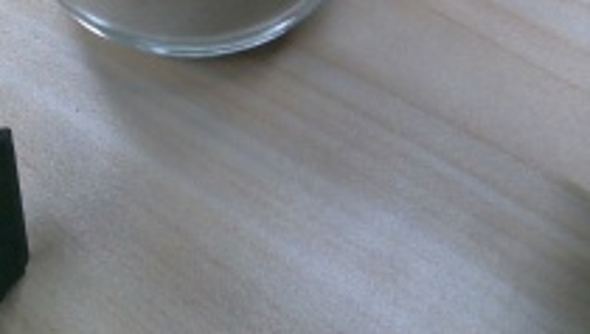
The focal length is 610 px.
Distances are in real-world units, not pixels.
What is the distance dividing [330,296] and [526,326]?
0.03 m

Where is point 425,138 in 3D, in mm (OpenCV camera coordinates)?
(22, -5, 106)

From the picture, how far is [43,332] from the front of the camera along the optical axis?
0.296 feet

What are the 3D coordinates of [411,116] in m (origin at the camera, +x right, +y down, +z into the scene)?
(0.020, -0.009, 0.108)

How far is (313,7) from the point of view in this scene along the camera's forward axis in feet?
0.36

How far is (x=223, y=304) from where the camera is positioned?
0.09 meters

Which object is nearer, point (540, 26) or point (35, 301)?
point (35, 301)

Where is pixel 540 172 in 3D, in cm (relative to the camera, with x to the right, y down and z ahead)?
(4.1, 0.1, 10.5)

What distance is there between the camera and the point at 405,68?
11.1 cm

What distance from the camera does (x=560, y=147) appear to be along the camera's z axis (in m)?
0.11

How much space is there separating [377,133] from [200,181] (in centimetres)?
3.1

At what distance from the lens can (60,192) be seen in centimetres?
9.9

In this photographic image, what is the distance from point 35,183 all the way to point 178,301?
31 mm

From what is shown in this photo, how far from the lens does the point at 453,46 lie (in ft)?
0.37

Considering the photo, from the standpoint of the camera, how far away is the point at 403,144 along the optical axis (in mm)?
106

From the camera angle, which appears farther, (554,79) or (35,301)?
(554,79)

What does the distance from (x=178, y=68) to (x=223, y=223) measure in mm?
30

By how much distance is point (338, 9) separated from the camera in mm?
116
